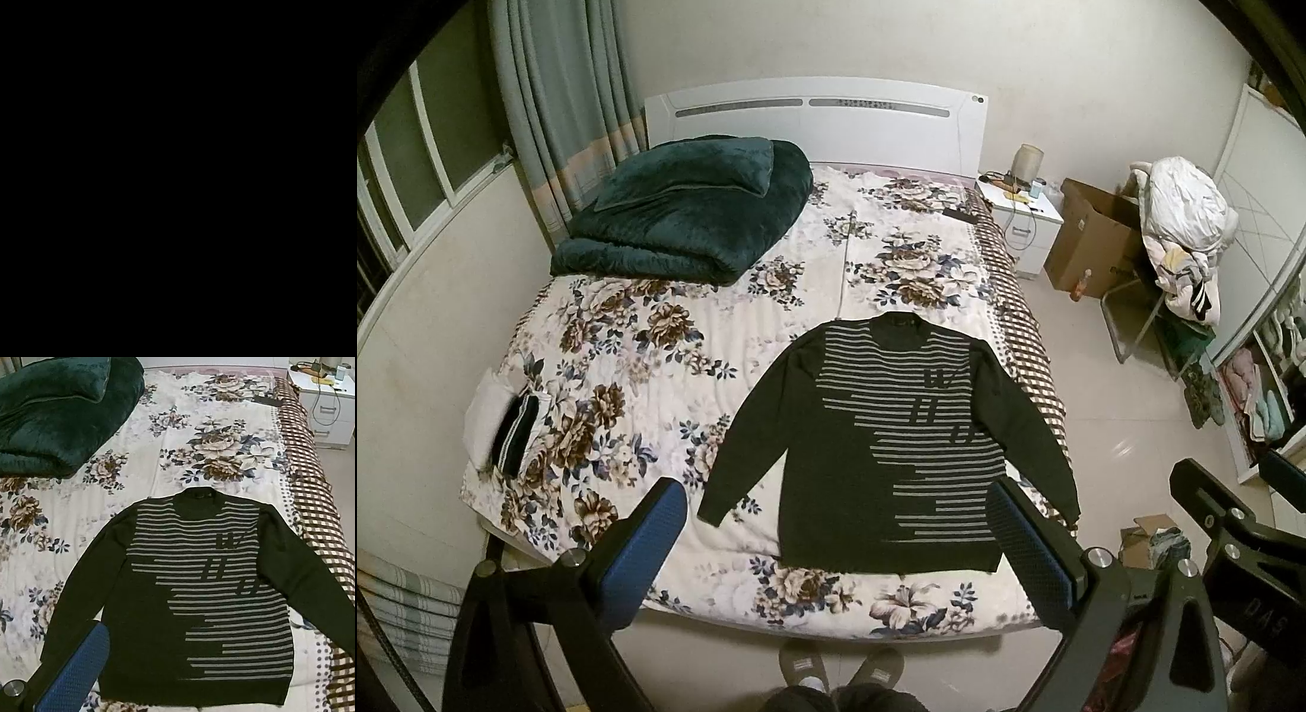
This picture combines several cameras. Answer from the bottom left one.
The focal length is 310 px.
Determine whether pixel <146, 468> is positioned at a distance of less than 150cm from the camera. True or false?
true
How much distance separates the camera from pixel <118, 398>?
124.1cm
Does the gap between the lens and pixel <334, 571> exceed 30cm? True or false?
true
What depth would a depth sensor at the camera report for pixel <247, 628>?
66.9cm
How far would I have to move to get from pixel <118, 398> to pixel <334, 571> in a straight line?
111.2cm
